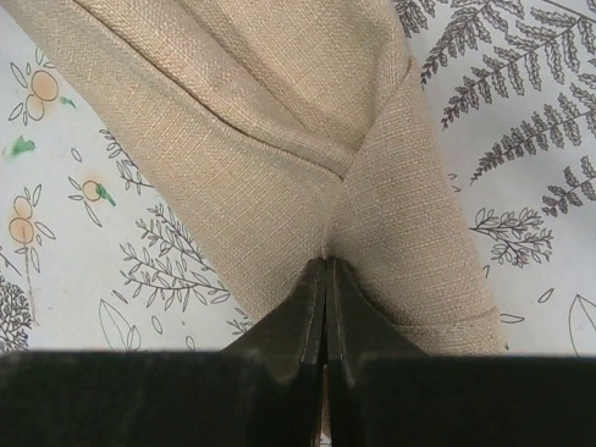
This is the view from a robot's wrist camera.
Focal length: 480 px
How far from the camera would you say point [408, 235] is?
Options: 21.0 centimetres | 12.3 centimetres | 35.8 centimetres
12.3 centimetres
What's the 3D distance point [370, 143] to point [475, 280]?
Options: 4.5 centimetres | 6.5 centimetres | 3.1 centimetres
4.5 centimetres
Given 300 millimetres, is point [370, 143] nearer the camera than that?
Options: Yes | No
Yes
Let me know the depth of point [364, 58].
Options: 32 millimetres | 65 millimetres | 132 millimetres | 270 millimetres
132 millimetres
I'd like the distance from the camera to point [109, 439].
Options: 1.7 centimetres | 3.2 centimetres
3.2 centimetres
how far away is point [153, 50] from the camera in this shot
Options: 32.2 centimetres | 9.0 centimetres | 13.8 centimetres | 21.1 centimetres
13.8 centimetres
